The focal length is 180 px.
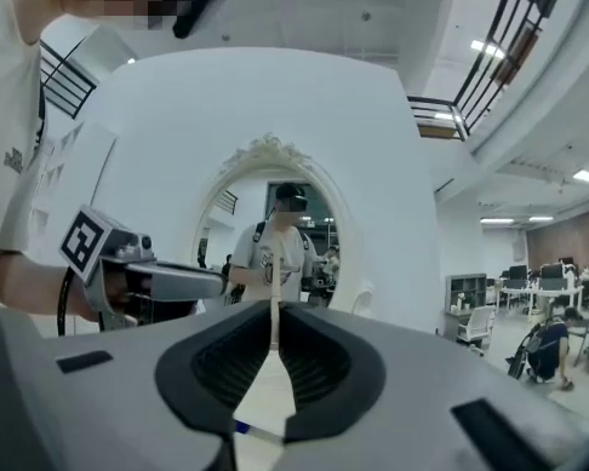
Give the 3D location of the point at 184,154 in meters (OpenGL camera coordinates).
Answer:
(-0.447, 0.325, -0.617)

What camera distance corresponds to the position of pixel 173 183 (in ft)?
1.968

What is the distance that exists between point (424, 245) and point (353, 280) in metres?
0.233

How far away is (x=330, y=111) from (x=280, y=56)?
517 millimetres

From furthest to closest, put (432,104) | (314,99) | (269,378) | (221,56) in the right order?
(432,104)
(221,56)
(314,99)
(269,378)

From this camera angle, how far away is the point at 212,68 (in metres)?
0.721

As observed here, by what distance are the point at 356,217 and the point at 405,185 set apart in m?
0.190

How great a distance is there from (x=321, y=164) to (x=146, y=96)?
138.3cm

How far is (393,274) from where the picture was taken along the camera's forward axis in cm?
45.2

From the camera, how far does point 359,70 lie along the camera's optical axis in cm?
57.8

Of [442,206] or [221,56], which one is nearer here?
[221,56]

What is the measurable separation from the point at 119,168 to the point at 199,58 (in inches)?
35.60

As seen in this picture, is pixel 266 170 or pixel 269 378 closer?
pixel 269 378

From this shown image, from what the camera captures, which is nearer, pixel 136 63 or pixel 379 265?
pixel 379 265

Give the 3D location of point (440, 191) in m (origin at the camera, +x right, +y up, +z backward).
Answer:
(2.716, 0.716, -2.884)

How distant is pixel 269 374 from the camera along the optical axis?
433 mm

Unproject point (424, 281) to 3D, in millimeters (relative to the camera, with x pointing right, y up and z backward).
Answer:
(354, -132, -451)

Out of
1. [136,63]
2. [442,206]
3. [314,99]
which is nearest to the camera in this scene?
[314,99]

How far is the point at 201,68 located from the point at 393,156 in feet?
3.860

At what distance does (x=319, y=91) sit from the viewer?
0.569 metres

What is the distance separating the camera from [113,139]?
31.11 inches

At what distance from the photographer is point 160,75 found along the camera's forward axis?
82.8cm

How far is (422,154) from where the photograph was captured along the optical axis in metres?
0.506
